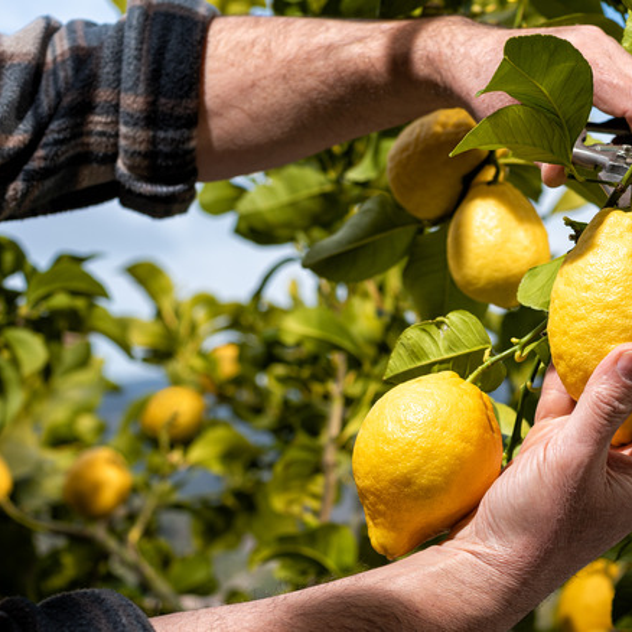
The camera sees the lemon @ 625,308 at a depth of 0.54 m.
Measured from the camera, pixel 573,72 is 0.55 m away.
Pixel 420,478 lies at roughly 0.60 m from the camera.
